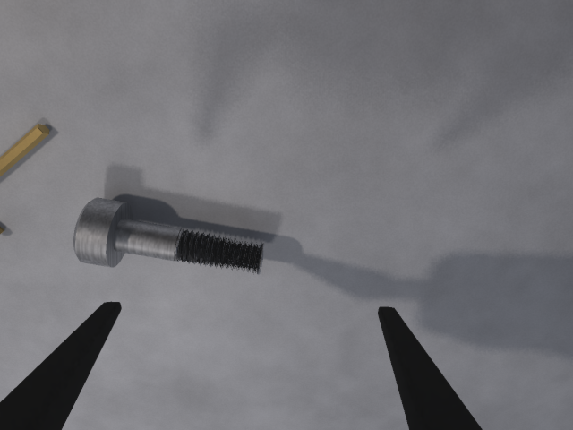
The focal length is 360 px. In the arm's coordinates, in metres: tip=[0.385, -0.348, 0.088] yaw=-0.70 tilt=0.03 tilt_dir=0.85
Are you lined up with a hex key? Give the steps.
Hex key: pixel (22, 149)
Going straight down, the gripper lands at: (261, 219)
Error right in the picture ~ -0.104 m
Error up in the picture ~ 0.035 m
Picture right, in the arm's axes = (cos(yaw), sin(yaw)) = (cos(-0.70), sin(-0.70)) = (0.765, -0.644)
Picture up, in the arm's axes = (-sin(yaw), cos(yaw)) = (0.644, 0.765)
Move = error right * picture right + error up * picture up = -0.104 * (0.765, -0.644) + 0.035 * (0.644, 0.765) = (-0.057, 0.094) m
Target = tip + move = (0.385, -0.348) + (-0.057, 0.094) = (0.328, -0.254) m
Length of the move = sqrt((-0.057)**2 + 0.094**2) = 0.110 m
Lined up (within 0.02 m)? 0.110 >= 0.02, so no
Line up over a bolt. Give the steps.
Bolt: pixel (123, 235)
Going straight down, the gripper lands at: (261, 219)
Error right in the picture ~ -0.059 m
Error up in the picture ~ 0.002 m
Picture right, in the arm's axes = (cos(yaw), sin(yaw)) = (cos(-0.70), sin(-0.70)) = (0.765, -0.644)
Picture up, in the arm's axes = (-sin(yaw), cos(yaw)) = (0.644, 0.765)
Move = error right * picture right + error up * picture up = -0.059 * (0.765, -0.644) + 0.002 * (0.644, 0.765) = (-0.044, 0.040) m
Target = tip + move = (0.385, -0.348) + (-0.044, 0.040) = (0.341, -0.308) m
Length of the move = sqrt((-0.044)**2 + 0.040**2) = 0.059 m
Lined up before the move (within 0.02 m)? 0.059 >= 0.02, so no
